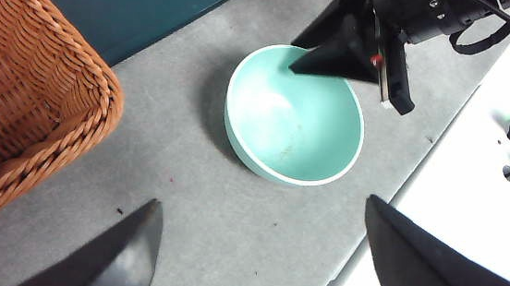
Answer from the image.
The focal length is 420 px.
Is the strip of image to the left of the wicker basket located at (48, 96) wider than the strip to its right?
No.

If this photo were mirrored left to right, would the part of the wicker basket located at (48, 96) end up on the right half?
Yes.

